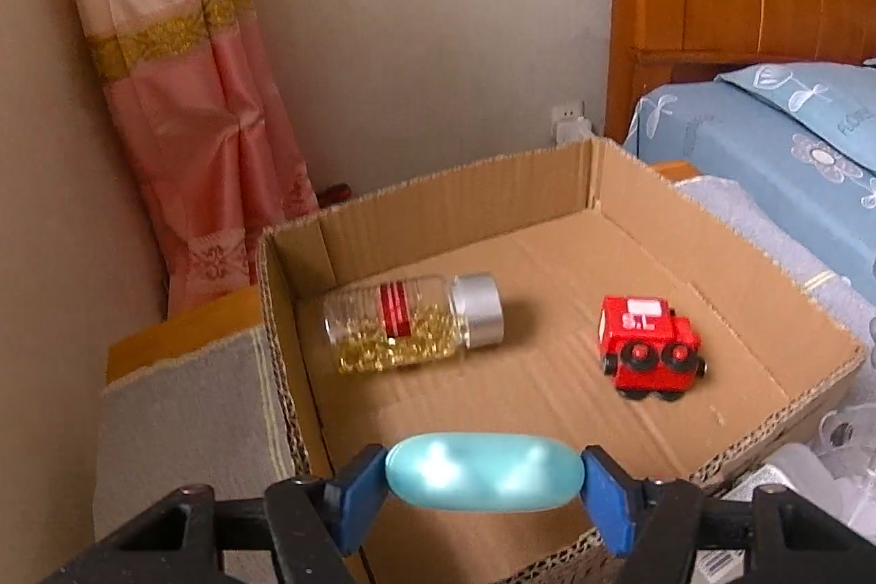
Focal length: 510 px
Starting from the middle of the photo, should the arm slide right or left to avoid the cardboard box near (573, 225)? Left.
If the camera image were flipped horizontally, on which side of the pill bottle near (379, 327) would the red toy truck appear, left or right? Left.
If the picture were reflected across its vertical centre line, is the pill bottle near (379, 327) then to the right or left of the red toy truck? Right.
